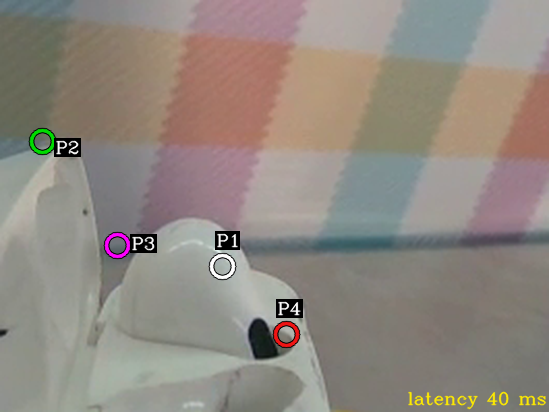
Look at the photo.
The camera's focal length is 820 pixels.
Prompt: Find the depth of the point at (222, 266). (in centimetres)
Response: 7.6 centimetres

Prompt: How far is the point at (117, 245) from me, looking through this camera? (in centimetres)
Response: 62.6 centimetres

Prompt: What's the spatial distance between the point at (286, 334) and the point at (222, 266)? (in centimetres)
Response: 0.9 centimetres

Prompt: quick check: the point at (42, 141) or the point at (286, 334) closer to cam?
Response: the point at (286, 334)

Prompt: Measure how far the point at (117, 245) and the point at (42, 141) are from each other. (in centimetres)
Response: 11.5 centimetres

